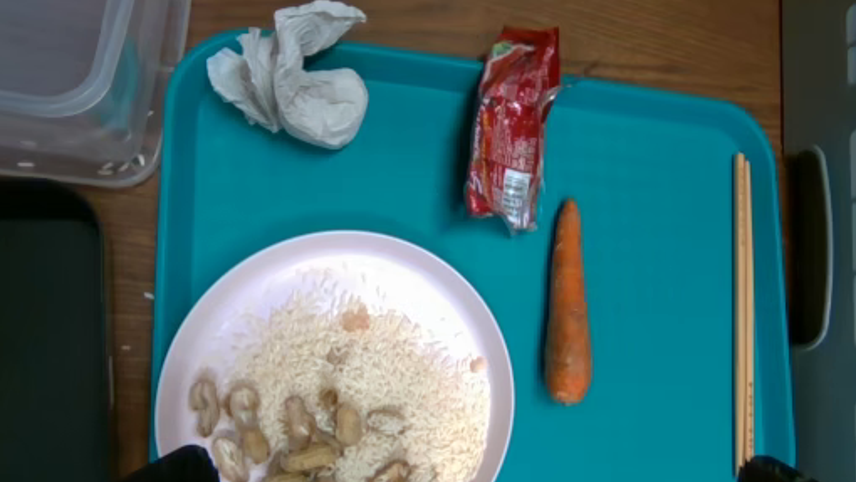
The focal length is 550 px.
Out of the white plate located at (403, 281) and the tray located at (616, 477), which is closer to where the gripper's fingertips are? Answer: The white plate
Would the fingertips go beyond being level with the red crinkled snack wrapper located at (519, 81) if the gripper moved 400 millimeters the way it points? Answer yes or no. Answer: Yes
Is the gripper currently left of the red crinkled snack wrapper located at (519, 81)? Answer yes or no. Answer: Yes
